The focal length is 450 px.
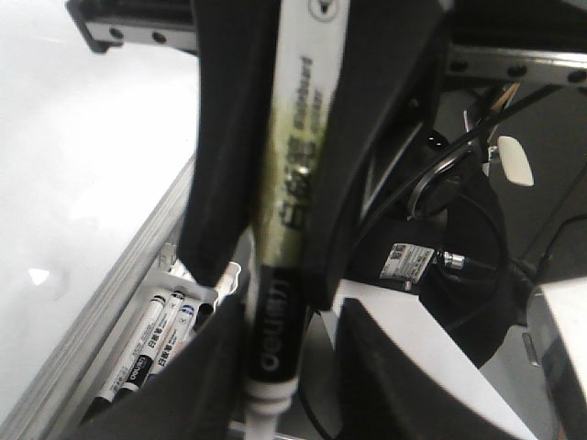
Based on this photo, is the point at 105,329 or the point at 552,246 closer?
the point at 105,329

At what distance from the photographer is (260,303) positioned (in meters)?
0.094

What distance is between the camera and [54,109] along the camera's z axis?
0.965ft

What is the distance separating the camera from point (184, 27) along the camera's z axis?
5.14 inches

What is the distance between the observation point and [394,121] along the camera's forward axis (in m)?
0.108

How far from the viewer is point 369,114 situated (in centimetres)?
9.1

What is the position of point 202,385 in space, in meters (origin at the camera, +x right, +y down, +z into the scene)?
(-0.015, 0.030, 0.073)

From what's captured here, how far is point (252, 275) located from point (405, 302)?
40.1cm

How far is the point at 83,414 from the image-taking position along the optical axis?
374 mm

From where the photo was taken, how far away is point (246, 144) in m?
0.095

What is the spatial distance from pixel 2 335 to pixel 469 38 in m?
0.230

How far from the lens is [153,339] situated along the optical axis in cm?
42.9

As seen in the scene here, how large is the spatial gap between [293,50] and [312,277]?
0.045m

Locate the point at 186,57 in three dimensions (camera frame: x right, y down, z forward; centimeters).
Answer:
(-10.8, -14.6, 45.8)

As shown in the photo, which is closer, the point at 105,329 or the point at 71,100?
the point at 105,329

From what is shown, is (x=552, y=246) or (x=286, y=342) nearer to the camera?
(x=286, y=342)

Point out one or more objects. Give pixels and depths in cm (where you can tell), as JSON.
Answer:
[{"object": "marker", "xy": [293, 166], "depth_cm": 9.2}, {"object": "white tray", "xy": [198, 292]}]

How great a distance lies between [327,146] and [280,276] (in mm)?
28
